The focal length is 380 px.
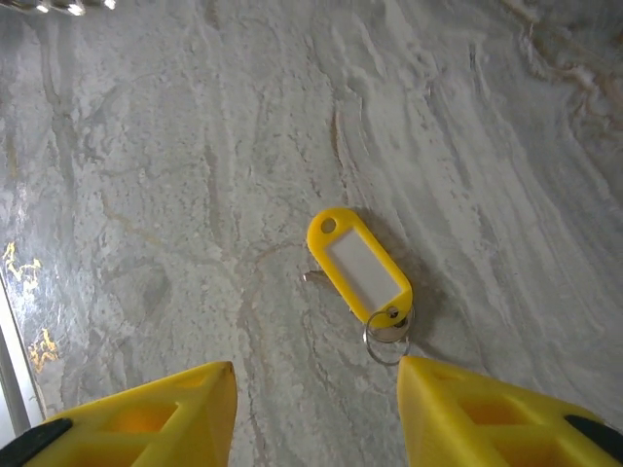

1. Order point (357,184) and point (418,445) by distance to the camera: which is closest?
Point (418,445) is in front.
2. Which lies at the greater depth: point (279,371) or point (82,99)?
Point (82,99) is farther.
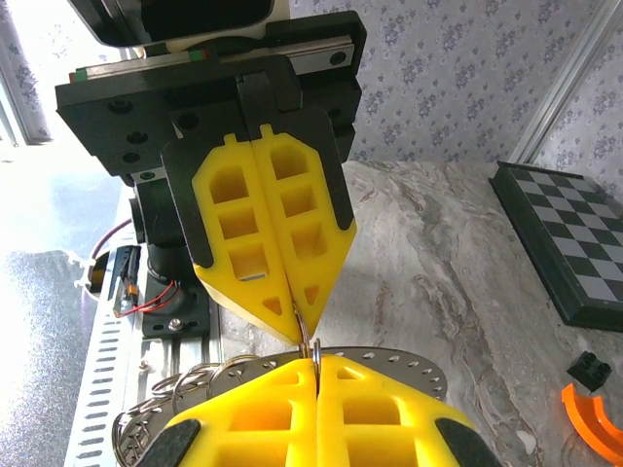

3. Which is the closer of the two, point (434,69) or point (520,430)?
point (520,430)
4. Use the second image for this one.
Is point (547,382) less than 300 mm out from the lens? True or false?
False
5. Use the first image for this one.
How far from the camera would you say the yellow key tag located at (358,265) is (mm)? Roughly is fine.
About 137 mm from the camera.
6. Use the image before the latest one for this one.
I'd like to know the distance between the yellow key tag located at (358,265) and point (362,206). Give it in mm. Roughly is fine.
Just about 22 mm.
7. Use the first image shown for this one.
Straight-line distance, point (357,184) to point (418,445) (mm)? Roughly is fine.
It's about 91 mm.
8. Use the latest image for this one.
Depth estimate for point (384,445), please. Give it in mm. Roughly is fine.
59 mm, roughly.
